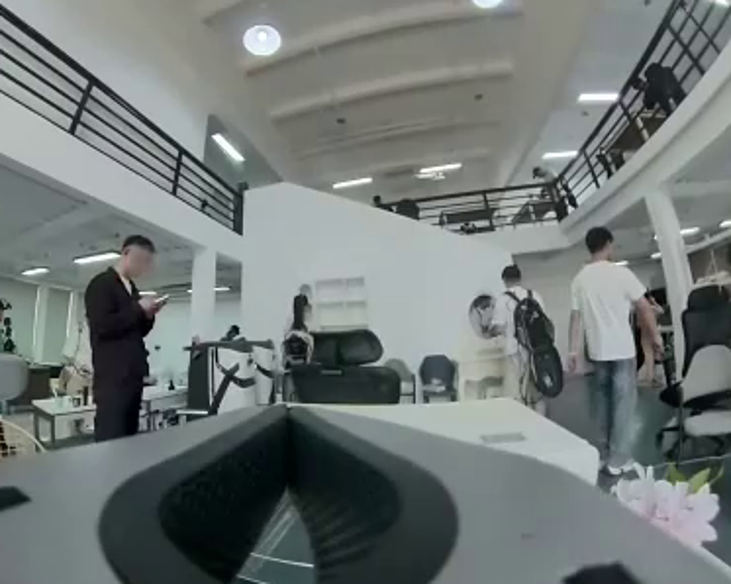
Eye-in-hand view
Prompt: Who's farther from the camera here, the spot at pixel [396, 71] or the spot at pixel [140, 28]?
Response: The spot at pixel [396, 71]

Prompt: For this image, determine the depth of the spot at pixel [175, 396]. [m]
Response: Around 2.95 m

Prompt: Which is farther away in this picture, the spot at pixel [379, 253] or the spot at pixel [289, 100]?
Response: The spot at pixel [289, 100]

Prompt: How far from the camera would you say the spot at pixel [449, 324] is? [m]
Response: Around 4.14 m

Prompt: Find the distance between the spot at pixel [457, 38] and the camera. [m]
Response: Around 4.70 m

